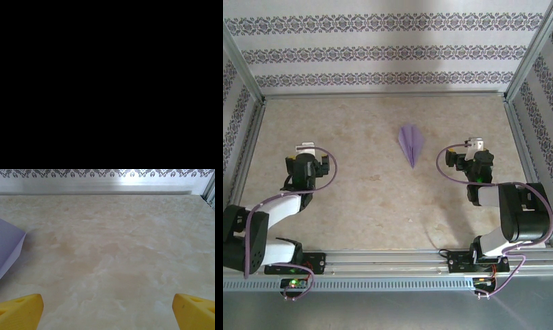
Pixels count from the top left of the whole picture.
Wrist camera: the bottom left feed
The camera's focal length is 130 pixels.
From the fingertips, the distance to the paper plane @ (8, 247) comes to 22.9 centimetres.
